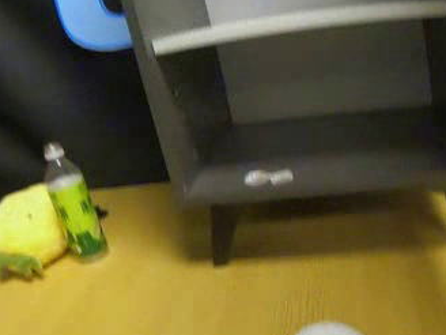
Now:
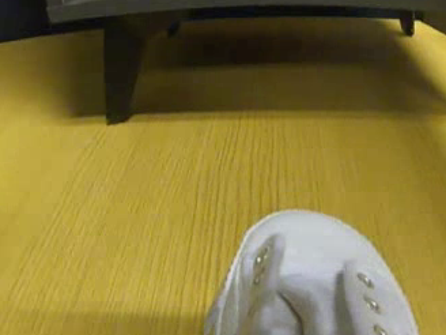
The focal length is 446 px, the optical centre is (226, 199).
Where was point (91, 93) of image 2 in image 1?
[201, 242]
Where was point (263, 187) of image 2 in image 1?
[315, 309]
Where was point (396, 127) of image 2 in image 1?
[405, 259]
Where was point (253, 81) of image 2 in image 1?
[312, 230]
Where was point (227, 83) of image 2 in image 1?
[294, 234]
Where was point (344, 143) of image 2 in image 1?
[369, 276]
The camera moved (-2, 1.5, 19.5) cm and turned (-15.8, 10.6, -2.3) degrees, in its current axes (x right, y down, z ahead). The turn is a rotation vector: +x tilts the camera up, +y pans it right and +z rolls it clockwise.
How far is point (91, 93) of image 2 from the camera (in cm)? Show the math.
Match in image 1: (201, 242)
Lens distortion: too large to triangulate
Estimated depth ≈ 43.4 cm
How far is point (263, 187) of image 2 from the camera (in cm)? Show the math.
Match in image 1: (315, 309)
Lens distortion: too large to triangulate
Estimated depth ≈ 29.4 cm
